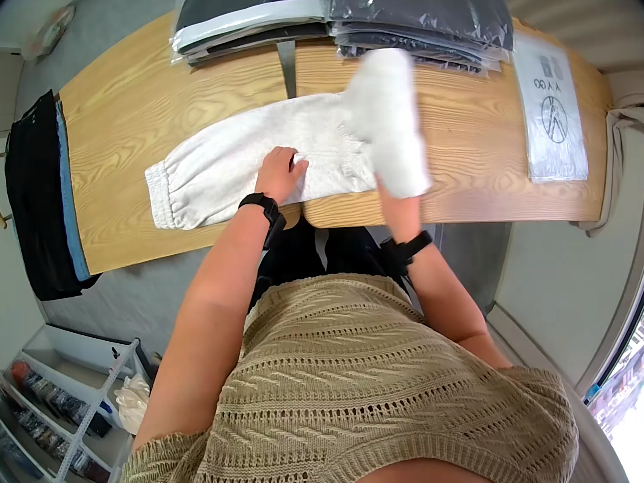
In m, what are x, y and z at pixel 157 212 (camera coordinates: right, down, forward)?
(-0.336, -0.061, 0.460)

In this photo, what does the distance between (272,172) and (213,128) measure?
15.4cm

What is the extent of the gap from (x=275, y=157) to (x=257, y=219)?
144 millimetres

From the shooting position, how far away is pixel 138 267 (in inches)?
49.69

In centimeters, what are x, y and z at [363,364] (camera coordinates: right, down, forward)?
(3.5, 10.4, 20.3)

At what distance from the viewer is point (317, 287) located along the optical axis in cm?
38.5

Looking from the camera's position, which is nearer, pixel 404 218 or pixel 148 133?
pixel 404 218

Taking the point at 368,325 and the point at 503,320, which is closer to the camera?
the point at 368,325

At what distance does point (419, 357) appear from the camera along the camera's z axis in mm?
208

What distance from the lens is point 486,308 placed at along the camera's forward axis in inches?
58.72

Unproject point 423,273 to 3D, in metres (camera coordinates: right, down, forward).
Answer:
(0.149, 0.047, 0.365)

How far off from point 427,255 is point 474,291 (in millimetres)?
1453

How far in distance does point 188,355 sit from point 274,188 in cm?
28.4

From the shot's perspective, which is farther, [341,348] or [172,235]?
[172,235]

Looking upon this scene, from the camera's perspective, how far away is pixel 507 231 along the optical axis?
1.259 m

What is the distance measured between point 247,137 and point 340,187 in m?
0.199

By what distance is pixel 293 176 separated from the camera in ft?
1.450

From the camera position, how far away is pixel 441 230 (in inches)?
58.69

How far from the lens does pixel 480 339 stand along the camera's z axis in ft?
0.995

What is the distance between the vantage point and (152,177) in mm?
433

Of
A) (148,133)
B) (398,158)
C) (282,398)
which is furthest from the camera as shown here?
(148,133)

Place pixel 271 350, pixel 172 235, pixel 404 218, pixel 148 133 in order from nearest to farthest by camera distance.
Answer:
1. pixel 271 350
2. pixel 404 218
3. pixel 148 133
4. pixel 172 235

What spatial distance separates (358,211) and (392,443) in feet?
1.428
